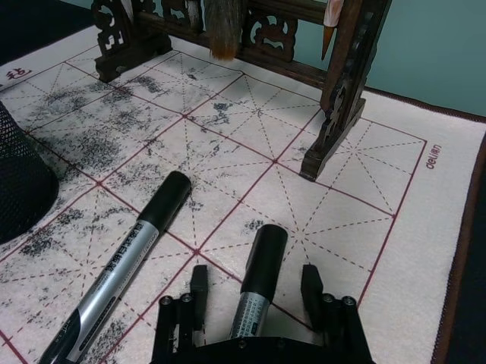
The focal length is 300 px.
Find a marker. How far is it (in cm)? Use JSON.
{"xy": [71, 341], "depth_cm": 14.8}
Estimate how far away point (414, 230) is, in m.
0.205
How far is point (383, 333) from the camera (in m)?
0.163
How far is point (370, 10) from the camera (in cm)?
17.6
